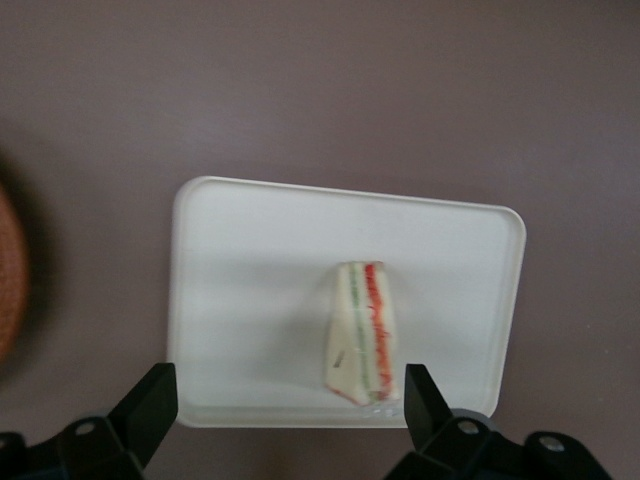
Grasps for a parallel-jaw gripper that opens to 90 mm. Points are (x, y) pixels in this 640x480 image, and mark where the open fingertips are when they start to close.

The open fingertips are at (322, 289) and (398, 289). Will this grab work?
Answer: No

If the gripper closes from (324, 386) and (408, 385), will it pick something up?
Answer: Yes

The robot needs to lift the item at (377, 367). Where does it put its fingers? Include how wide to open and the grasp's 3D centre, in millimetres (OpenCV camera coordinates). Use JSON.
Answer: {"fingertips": [[325, 364], [413, 364]], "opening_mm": 88, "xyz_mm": [45, 114, 369]}

